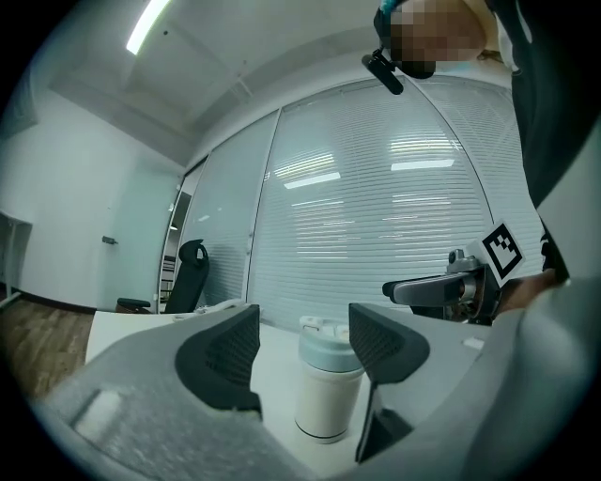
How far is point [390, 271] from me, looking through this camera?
Roughly 44.6 centimeters

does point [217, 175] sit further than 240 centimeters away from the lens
No

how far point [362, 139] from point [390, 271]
Roughly 64.3 centimeters

